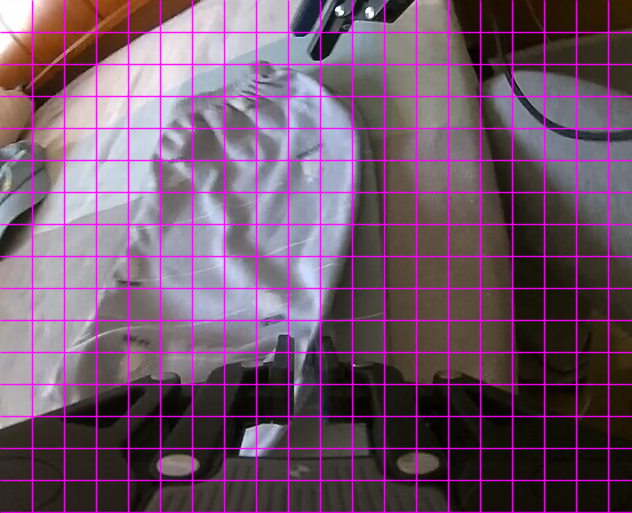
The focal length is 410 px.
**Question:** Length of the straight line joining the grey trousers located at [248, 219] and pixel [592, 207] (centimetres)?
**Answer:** ~21.2 centimeters

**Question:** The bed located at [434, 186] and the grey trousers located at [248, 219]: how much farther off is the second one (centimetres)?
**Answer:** ~4.4 centimeters

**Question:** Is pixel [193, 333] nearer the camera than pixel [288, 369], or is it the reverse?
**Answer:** pixel [288, 369]

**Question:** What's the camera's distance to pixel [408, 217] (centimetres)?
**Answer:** ~21.6 centimeters

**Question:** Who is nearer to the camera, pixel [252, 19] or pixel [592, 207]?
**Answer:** pixel [592, 207]

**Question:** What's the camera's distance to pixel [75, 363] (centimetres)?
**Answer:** ~19.0 centimeters

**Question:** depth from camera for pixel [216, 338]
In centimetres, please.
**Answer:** ~21.4 centimeters

